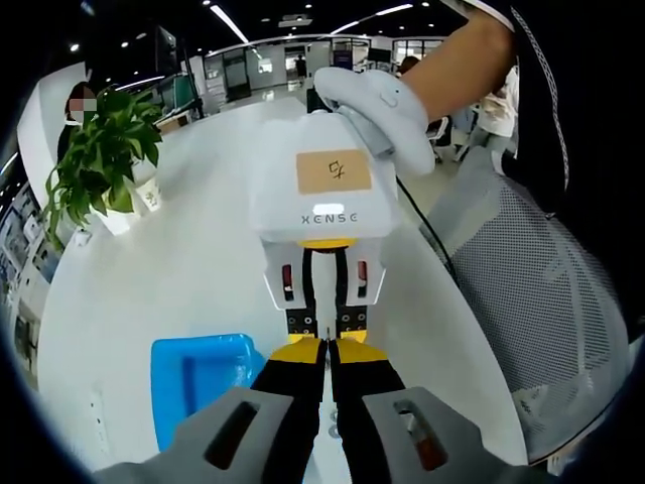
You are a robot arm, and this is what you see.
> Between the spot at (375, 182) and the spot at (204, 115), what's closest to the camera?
the spot at (375, 182)
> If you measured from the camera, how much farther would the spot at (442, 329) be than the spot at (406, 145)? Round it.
about 13 centimeters
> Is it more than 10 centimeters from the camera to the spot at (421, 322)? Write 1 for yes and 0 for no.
1
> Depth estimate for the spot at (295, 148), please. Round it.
about 7 centimeters
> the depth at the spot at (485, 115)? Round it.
about 109 centimeters
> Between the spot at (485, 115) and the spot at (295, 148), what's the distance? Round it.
about 189 centimeters
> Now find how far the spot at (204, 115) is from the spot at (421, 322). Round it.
about 184 centimeters
